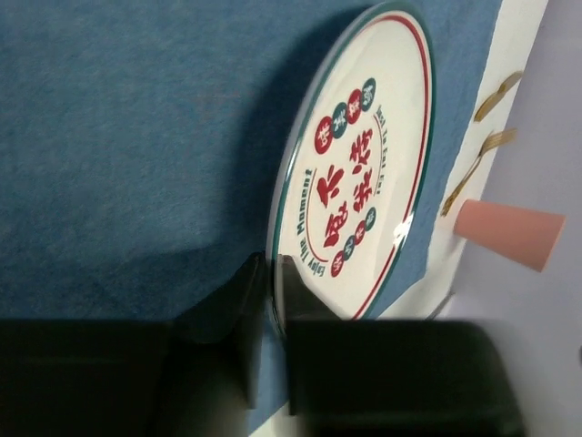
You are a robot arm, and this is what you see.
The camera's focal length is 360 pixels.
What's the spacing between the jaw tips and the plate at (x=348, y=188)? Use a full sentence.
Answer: The distance from the fingertips to the plate is 9.0cm.
